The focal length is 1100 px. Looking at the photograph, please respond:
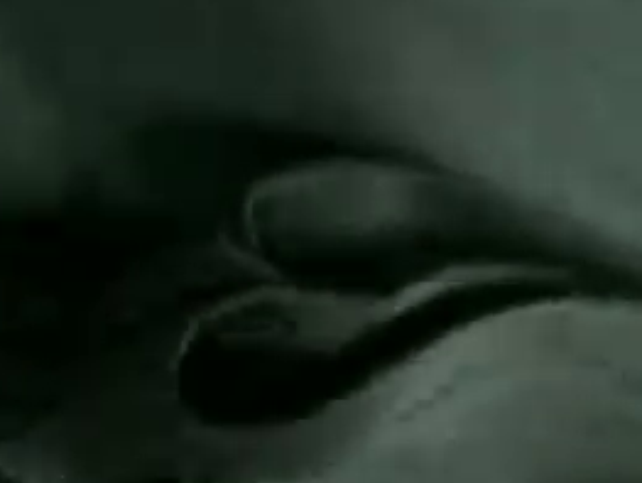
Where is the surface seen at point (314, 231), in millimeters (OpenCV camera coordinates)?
(-1, -1, 151)

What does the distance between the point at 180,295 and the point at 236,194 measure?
1.5cm

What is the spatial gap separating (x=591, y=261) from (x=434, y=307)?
25mm

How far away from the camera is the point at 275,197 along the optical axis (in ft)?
0.48

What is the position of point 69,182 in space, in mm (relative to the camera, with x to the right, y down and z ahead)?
(-32, -8, 142)

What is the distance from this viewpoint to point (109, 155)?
0.14 metres

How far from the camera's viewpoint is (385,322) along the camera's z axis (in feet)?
0.51

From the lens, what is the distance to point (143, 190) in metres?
0.14

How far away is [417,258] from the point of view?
156 millimetres

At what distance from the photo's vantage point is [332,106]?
0.15 m

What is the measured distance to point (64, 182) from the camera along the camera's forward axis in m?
0.14

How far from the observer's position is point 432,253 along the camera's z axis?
157mm

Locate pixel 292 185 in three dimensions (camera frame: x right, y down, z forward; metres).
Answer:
(-0.004, -0.007, 0.148)

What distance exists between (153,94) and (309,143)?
0.02 metres

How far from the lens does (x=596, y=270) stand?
16.4 centimetres
